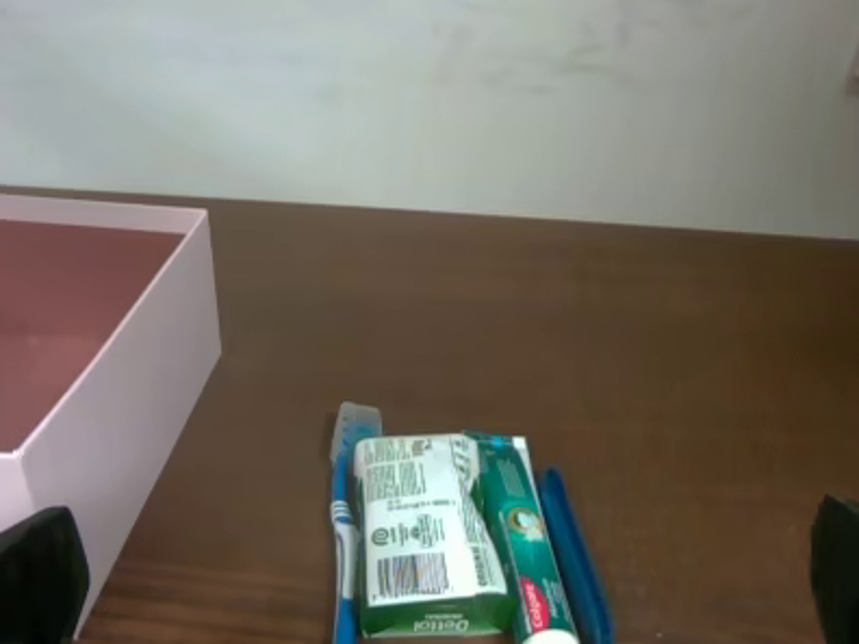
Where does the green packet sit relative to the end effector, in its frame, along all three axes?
Travel 0.003 metres to the right, 0.131 metres down and 0.114 metres forward.
